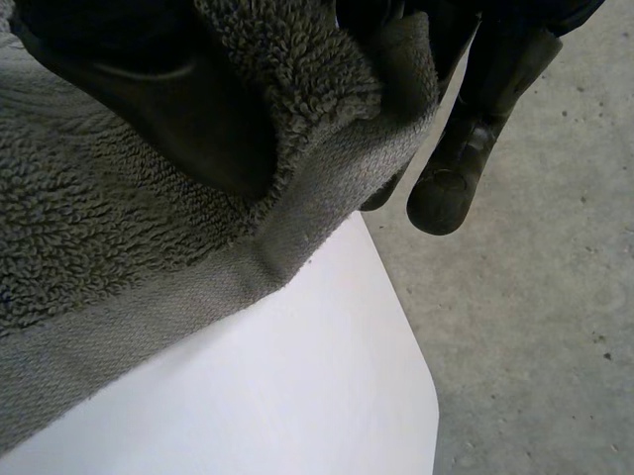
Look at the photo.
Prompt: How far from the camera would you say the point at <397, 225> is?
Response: Depth: 524 millimetres.

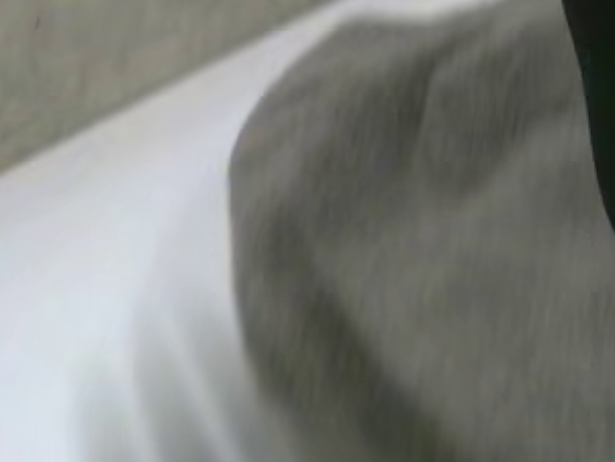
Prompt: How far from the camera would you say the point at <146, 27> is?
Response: Depth: 688 millimetres.

